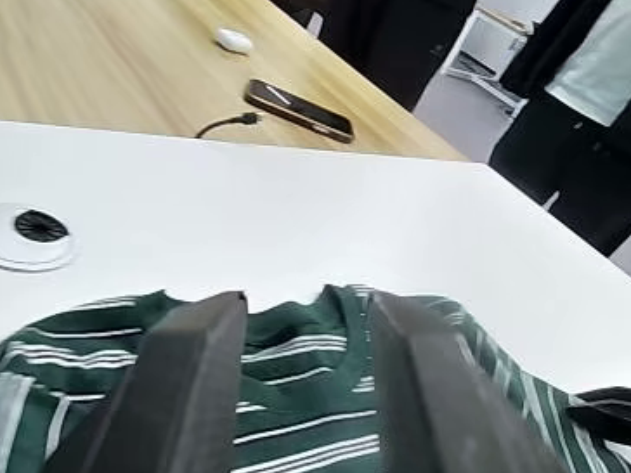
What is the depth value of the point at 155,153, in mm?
The point at 155,153 sits about 408 millimeters away.
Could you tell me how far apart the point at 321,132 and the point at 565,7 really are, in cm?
69.7 centimeters
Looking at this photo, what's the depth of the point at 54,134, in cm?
It's about 36.9 centimeters away.
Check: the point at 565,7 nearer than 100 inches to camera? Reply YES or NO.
YES
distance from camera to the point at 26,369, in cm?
The point at 26,369 sits about 20.7 centimeters away.
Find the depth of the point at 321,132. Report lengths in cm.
I'd estimate 62.5 centimeters.
